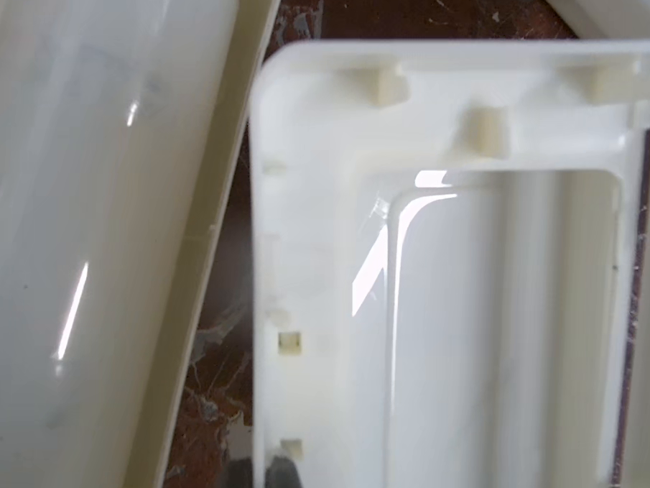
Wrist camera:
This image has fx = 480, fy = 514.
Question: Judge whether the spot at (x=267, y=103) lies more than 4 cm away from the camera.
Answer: yes

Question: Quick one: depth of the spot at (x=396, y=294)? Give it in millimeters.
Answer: 115

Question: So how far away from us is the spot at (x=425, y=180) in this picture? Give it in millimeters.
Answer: 113

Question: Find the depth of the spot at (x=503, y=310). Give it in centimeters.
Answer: 12.3

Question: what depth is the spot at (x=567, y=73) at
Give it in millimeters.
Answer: 93

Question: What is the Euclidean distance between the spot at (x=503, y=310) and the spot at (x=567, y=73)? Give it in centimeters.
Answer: 5.3

